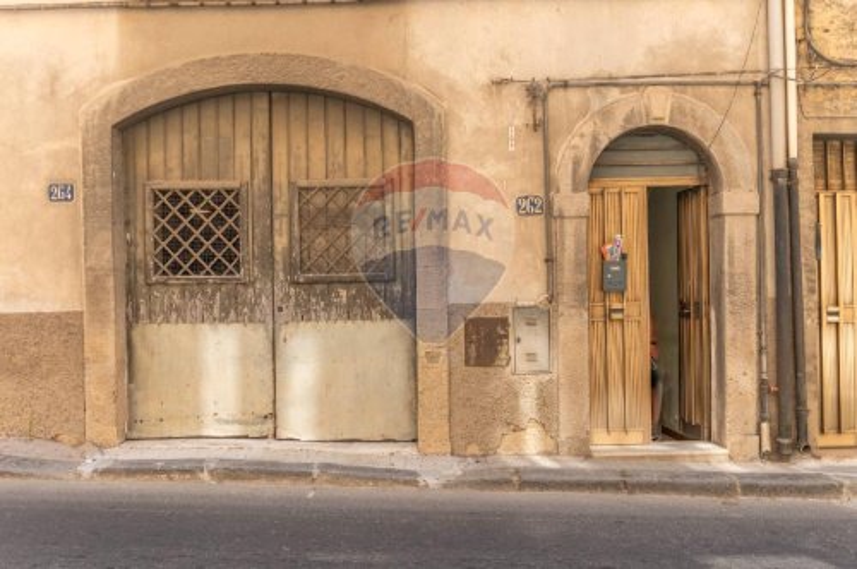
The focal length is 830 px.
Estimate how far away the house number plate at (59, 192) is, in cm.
766.4
